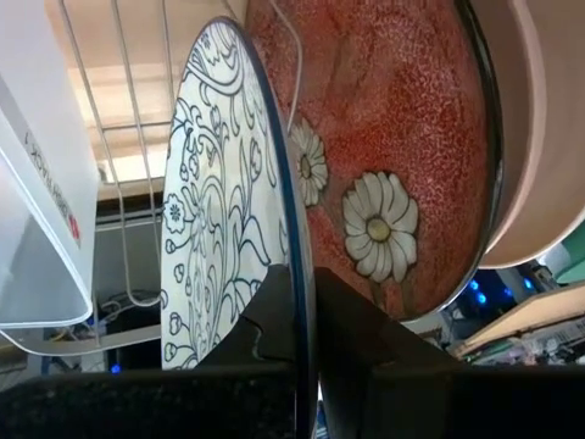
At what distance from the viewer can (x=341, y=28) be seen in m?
0.204

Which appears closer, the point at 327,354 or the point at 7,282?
the point at 327,354

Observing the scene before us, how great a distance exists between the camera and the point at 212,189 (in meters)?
0.156

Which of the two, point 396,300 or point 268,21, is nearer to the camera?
point 396,300

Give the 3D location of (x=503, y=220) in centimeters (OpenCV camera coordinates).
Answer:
(8.4, 0.0, 16.1)

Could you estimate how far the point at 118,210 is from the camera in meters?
0.362

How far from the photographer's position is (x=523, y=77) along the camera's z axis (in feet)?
0.475

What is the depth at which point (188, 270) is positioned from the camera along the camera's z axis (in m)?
0.181

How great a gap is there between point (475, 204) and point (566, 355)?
146.46 inches

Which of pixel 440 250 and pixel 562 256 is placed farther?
pixel 562 256

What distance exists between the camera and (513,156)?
5.94 inches

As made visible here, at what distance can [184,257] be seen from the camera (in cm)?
18.3

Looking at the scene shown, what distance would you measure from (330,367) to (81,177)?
206 millimetres

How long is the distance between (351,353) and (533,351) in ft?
11.622

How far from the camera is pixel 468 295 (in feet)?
10.742

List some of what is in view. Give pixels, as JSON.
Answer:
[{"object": "patterned plate", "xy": [294, 250]}]

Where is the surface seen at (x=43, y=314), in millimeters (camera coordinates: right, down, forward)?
(-135, 51, 209)

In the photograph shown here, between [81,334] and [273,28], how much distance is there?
0.248m
